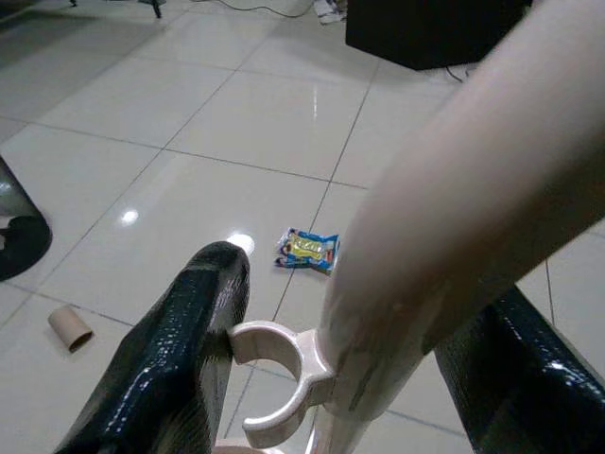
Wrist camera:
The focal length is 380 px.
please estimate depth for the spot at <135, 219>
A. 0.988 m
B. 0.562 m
A
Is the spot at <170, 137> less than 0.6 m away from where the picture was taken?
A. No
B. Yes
A
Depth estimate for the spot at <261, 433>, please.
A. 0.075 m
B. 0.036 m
A
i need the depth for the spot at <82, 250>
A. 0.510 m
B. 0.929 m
B
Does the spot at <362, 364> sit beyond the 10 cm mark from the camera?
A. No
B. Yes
A
